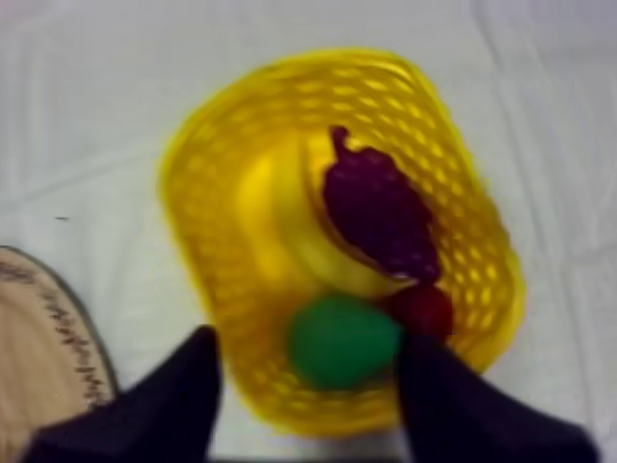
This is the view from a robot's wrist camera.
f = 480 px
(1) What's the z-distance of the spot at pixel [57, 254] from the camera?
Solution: 0.391 m.
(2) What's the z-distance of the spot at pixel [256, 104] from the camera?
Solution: 0.300 m.
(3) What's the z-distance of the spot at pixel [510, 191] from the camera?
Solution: 0.362 m.
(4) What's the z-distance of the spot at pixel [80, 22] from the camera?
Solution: 0.417 m.
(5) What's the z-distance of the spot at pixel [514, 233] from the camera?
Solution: 0.357 m.
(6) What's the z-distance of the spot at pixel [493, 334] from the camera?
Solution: 0.262 m.
